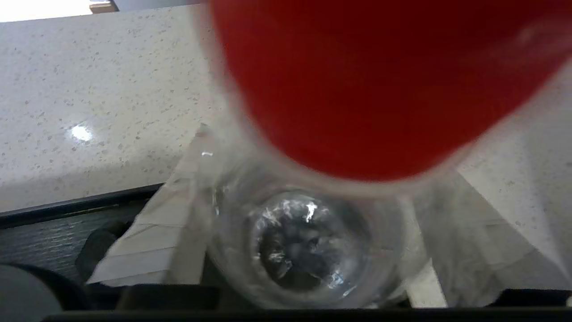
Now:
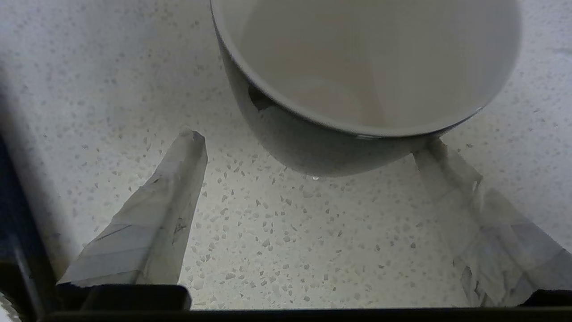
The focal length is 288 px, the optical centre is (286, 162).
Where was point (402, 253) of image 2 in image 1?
out of view
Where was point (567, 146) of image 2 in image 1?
out of view
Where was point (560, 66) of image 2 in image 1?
out of view
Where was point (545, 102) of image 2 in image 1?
out of view
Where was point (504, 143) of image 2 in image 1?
out of view
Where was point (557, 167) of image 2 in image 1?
out of view
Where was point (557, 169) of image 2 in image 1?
out of view
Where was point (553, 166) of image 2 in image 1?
out of view
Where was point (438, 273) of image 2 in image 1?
out of view
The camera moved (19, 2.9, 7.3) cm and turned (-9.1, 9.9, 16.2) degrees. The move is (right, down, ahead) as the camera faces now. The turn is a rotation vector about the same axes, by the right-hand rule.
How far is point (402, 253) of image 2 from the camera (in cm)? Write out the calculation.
Match in image 1: out of view, so can't triangulate
Estimated depth: about 16.7 cm
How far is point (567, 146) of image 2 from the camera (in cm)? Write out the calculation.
Match in image 1: out of view, so can't triangulate
Estimated depth: about 18.1 cm
